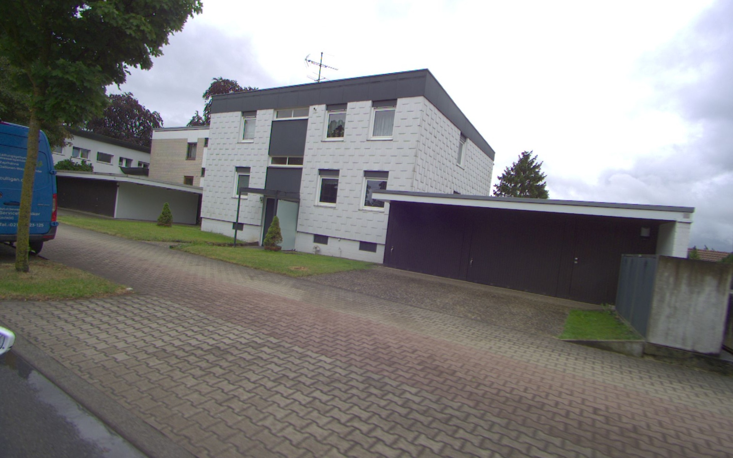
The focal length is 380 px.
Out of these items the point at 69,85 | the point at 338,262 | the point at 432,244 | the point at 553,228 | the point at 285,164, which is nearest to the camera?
the point at 69,85

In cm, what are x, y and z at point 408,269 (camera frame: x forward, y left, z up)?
(1239, -132, -96)

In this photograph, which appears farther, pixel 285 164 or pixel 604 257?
pixel 285 164

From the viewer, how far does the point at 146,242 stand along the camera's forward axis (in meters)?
13.3

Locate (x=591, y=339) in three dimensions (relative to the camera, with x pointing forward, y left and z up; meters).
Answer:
(6.02, -3.58, -1.55)

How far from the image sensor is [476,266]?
11.3 meters

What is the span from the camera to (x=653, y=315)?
5.48 meters

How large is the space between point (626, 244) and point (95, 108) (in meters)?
11.8

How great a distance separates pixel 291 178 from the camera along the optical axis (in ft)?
57.1

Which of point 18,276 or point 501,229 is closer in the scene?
point 18,276

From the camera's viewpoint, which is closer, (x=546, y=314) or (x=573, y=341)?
(x=573, y=341)

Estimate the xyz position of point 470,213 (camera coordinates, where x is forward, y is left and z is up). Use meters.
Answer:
(11.44, -3.12, 0.74)

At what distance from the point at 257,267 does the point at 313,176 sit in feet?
24.8

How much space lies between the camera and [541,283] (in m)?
10.3

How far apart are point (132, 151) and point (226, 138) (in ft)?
118

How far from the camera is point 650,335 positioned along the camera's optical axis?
18.0ft

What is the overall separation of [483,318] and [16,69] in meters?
9.04

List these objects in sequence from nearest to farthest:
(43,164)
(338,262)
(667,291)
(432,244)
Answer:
1. (667,291)
2. (43,164)
3. (432,244)
4. (338,262)

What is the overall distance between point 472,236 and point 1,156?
11.0m

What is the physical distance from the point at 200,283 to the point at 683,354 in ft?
26.1

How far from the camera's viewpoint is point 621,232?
9.46 meters

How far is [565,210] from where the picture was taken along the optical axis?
9.04m

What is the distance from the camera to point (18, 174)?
7266mm
